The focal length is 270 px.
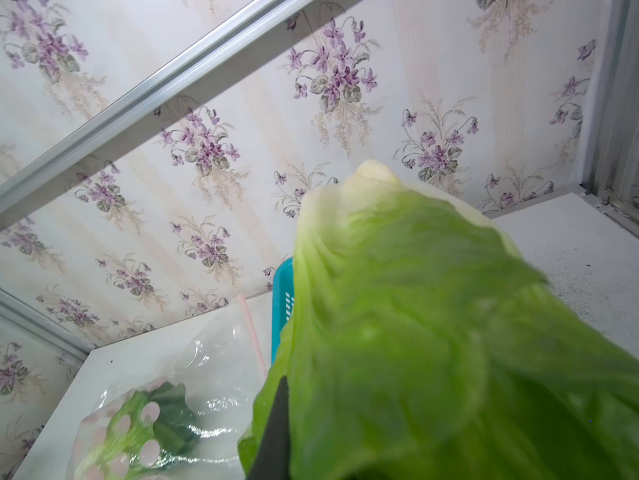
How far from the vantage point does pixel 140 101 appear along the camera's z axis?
0.363 metres

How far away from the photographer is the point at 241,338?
0.505 metres

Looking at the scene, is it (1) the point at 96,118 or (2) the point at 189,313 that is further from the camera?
(2) the point at 189,313

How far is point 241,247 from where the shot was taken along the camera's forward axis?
1.827ft

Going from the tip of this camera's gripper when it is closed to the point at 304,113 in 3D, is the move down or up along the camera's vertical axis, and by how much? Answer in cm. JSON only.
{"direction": "up", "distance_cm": 23.5}

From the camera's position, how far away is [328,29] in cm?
36.1

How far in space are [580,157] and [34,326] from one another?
1.196 metres

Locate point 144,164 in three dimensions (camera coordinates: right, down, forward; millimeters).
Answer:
(-305, -123, 446)

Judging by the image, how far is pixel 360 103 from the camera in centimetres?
41.6

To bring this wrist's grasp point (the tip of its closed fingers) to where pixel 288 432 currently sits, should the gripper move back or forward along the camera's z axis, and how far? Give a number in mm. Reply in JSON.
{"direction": "back", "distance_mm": 27}

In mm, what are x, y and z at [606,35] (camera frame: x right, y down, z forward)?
(357, -239, 360)

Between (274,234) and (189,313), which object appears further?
(189,313)

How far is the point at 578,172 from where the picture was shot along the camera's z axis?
47.4 centimetres

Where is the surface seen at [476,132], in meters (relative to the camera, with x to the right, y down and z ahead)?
(0.249, -0.160, 0.446)

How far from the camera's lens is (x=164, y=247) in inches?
21.43

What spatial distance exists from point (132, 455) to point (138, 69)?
480 millimetres

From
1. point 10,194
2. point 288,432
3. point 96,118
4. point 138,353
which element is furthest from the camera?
point 138,353

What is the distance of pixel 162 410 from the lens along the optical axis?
0.350m

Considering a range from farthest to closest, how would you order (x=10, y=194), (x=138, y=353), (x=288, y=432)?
1. (x=138, y=353)
2. (x=10, y=194)
3. (x=288, y=432)

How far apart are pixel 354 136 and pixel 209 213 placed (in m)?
0.299

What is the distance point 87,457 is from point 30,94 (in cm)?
49.0

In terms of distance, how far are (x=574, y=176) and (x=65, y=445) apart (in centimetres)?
105.1

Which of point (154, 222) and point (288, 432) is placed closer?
point (288, 432)

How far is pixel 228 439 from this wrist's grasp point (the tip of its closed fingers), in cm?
38.3

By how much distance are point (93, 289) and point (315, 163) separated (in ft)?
1.936

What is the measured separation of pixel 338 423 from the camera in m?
0.066

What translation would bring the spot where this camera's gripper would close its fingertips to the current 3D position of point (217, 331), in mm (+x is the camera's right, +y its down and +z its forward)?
(-206, 125, 450)
